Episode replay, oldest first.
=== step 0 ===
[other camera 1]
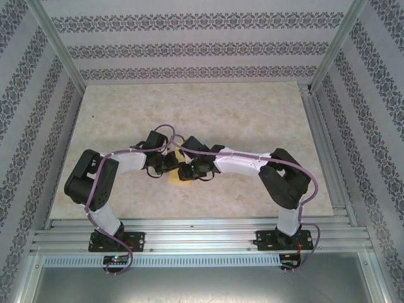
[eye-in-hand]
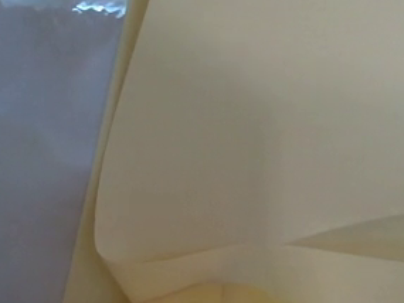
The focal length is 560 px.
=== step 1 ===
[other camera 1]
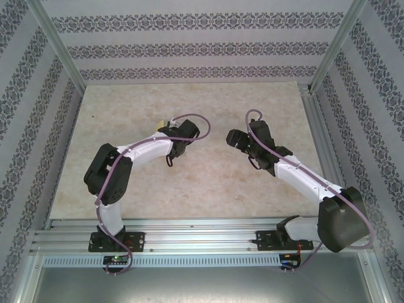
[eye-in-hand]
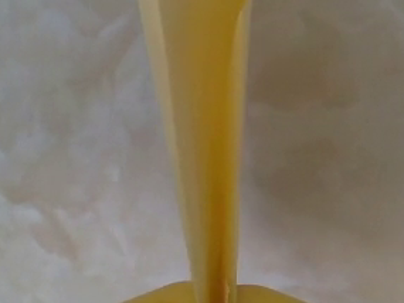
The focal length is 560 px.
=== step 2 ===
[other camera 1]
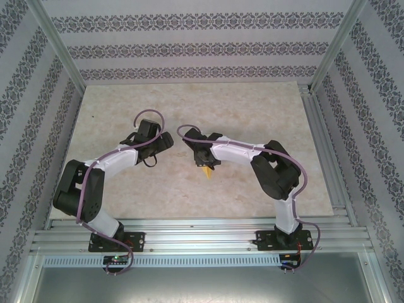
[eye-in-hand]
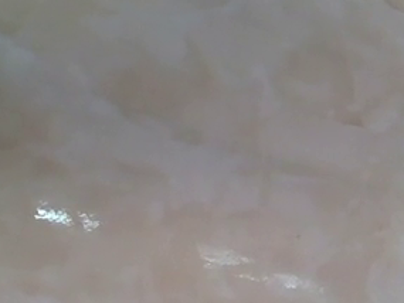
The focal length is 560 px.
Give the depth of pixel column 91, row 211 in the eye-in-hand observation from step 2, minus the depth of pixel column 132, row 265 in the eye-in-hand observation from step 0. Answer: 6.7 centimetres.
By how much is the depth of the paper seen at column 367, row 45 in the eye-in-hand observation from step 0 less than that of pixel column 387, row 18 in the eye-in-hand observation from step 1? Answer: 6.0 centimetres.
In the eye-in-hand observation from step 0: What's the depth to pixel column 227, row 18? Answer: 7.8 centimetres.
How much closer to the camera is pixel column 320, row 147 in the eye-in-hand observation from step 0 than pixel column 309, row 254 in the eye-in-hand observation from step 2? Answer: 7.7 centimetres.
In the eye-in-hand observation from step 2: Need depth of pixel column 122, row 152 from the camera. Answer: 15.4 centimetres.
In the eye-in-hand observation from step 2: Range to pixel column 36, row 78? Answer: 14.6 centimetres.
